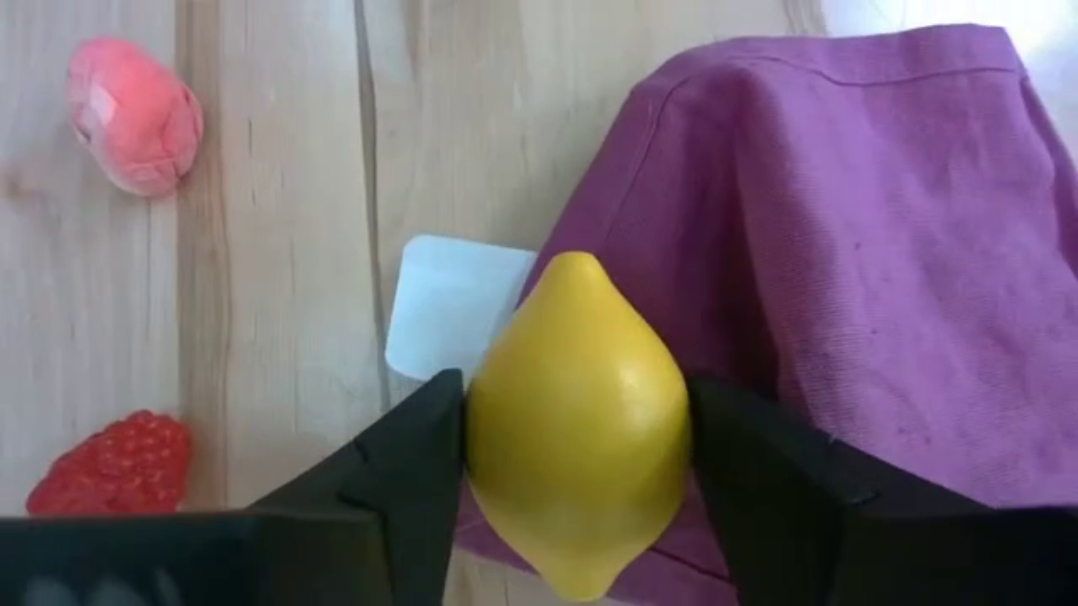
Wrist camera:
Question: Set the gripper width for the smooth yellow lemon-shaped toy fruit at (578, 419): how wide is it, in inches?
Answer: Approximately 1.7in.

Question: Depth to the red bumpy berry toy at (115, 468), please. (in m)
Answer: Looks like 0.102m.

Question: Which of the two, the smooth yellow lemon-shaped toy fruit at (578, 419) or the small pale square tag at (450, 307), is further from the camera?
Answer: The small pale square tag is more distant.

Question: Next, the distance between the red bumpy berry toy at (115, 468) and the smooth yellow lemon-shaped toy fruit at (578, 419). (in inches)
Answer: I get 3.5in.

